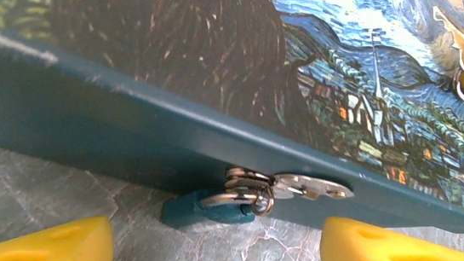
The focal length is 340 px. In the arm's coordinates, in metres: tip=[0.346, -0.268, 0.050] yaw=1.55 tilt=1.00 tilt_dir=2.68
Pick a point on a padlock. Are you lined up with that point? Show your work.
Padlock: at (199, 207)
Spot straight below the gripper: (161, 237)
Error right in the picture: about 0.000 m
Error up in the picture: about 0.008 m
Picture right, in the arm's axes = (cos(yaw), sin(yaw)) = (cos(1.55), sin(1.55)) = (0.021, 1.000)
Picture up, in the arm's axes = (-sin(yaw), cos(yaw)) = (-1.000, 0.021)
Move = error right * picture right + error up * picture up = 0.000 * (0.021, 1.000) + 0.008 * (-1.000, 0.021) = (-0.008, 0.000) m
New position = tip + move = (0.346, -0.268) + (-0.008, 0.000) = (0.338, -0.268) m
Distance to move = sqrt((-0.008)^2 + 0.000^2) = 0.008 m
Lined up (within 0.02 m)? 0.008 < 0.02, so yes
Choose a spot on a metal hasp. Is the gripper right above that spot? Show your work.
Metal hasp: at (311, 187)
Spot straight below the gripper: (161, 237)
Error right in the picture: about 0.010 m
Error up in the picture: about 0.009 m
Picture right, in the arm's axes = (cos(yaw), sin(yaw)) = (cos(1.55), sin(1.55)) = (0.021, 1.000)
Picture up, in the arm's axes = (-sin(yaw), cos(yaw)) = (-1.000, 0.021)
Move = error right * picture right + error up * picture up = 0.010 * (0.021, 1.000) + 0.009 * (-1.000, 0.021) = (-0.009, 0.010) m
New position = tip + move = (0.346, -0.268) + (-0.009, 0.010) = (0.337, -0.258) m
Distance to move = sqrt((-0.009)^2 + 0.010^2) = 0.013 m
Lined up (within 0.02 m)? 0.013 < 0.02, so yes
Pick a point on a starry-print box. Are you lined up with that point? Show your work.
Starry-print box: at (199, 14)
Spot straight below the gripper: (161, 237)
Error right in the picture: about -0.029 m (measured in the arm's xy plane; from this camera angle, the point appears right of the landing spot)
Error up in the picture: about 0.037 m
Picture right, in the arm's axes = (cos(yaw), sin(yaw)) = (cos(1.55), sin(1.55)) = (0.021, 1.000)
Picture up, in the arm's axes = (-sin(yaw), cos(yaw)) = (-1.000, 0.021)
Move = error right * picture right + error up * picture up = -0.029 * (0.021, 1.000) + 0.037 * (-1.000, 0.021) = (-0.038, -0.028) m
New position = tip + move = (0.346, -0.268) + (-0.038, -0.028) = (0.308, -0.296) m
Distance to move = sqrt((-0.038)^2 + (-0.028)^2) = 0.047 m
Lined up (within 0.02 m)? 0.047 >= 0.02, so no
